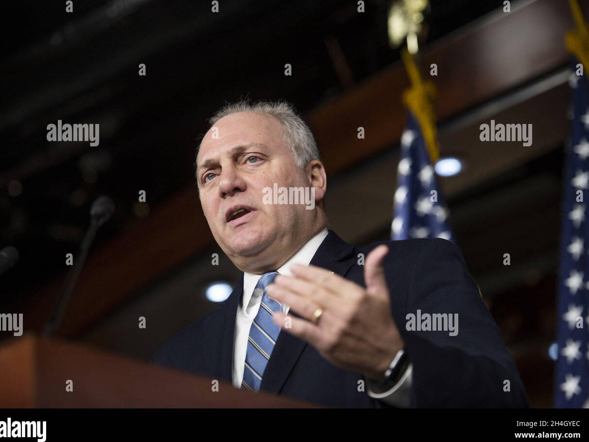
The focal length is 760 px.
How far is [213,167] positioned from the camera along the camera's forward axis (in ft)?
6.64

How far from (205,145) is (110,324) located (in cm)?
414

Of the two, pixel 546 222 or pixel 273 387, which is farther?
pixel 546 222

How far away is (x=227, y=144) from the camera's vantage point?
1998mm

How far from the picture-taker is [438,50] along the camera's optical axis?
4.25 metres

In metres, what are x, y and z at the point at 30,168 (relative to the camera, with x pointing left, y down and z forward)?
(1.71, -0.34, 4.90)

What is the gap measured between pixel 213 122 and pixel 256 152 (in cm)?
35

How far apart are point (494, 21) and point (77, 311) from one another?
3.79 m

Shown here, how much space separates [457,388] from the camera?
44.9 inches

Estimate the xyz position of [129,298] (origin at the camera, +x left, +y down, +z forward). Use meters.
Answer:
(1.22, 0.58, 5.61)

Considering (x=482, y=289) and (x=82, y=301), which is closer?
(x=82, y=301)

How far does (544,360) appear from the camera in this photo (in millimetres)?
6946

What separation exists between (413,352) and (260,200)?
33.0 inches

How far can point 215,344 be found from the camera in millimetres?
1719

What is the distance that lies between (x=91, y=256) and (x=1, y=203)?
869 millimetres

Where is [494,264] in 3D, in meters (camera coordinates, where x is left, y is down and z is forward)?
(-1.92, 0.42, 7.28)

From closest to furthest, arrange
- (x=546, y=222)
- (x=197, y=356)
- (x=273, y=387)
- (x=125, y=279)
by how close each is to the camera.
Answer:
(x=273, y=387)
(x=197, y=356)
(x=125, y=279)
(x=546, y=222)

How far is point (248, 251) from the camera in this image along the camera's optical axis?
71.2 inches

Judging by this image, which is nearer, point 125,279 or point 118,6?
point 118,6

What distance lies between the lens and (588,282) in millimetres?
3008

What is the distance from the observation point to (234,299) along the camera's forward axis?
1834mm

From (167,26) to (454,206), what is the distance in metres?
3.40

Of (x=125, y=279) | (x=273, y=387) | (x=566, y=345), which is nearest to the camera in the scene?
(x=273, y=387)
